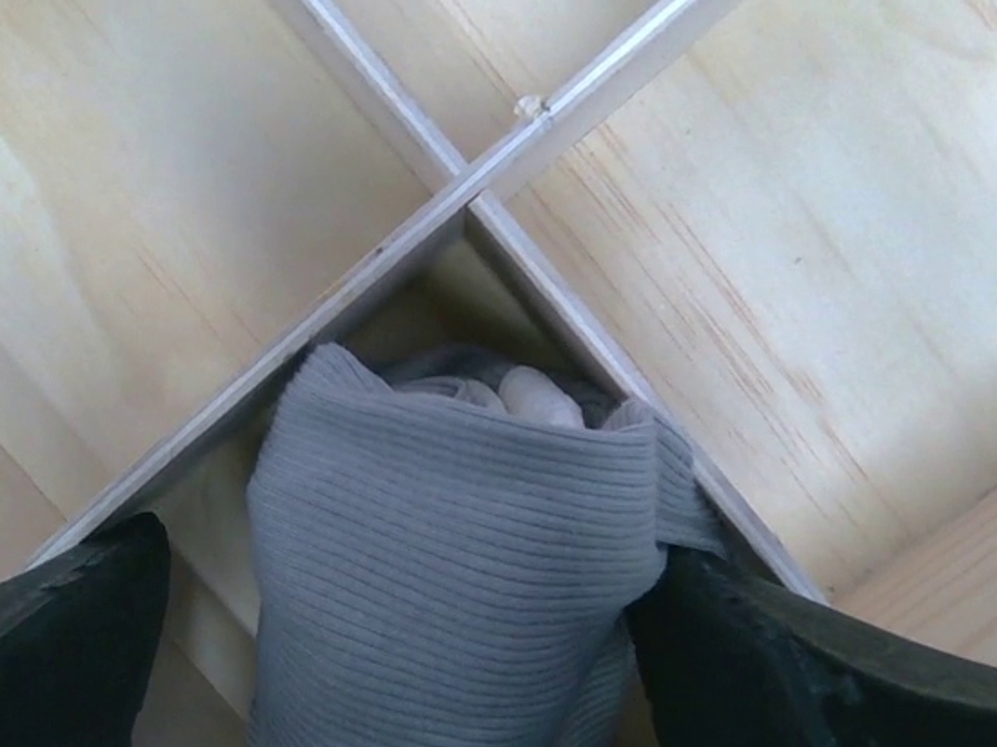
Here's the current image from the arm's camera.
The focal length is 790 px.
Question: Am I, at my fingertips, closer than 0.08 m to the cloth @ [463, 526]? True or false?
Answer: true

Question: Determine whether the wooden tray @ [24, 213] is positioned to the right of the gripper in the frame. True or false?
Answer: false

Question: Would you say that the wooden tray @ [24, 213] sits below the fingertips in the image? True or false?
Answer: false

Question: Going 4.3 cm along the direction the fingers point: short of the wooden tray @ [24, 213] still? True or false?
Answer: true

